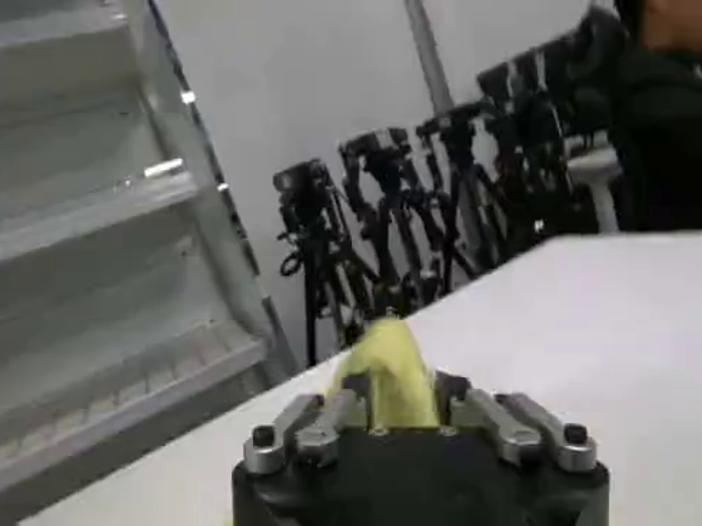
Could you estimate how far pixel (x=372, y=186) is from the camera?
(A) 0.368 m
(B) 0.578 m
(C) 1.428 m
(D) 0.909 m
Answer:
C
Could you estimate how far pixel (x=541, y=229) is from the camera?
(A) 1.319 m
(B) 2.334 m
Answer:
A
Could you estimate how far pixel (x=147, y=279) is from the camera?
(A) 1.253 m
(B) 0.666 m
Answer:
A
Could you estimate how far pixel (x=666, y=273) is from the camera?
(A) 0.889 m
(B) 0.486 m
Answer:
B
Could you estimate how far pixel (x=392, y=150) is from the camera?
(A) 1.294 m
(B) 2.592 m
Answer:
A
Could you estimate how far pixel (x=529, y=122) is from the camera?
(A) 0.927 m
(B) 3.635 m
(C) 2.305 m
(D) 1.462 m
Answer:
D
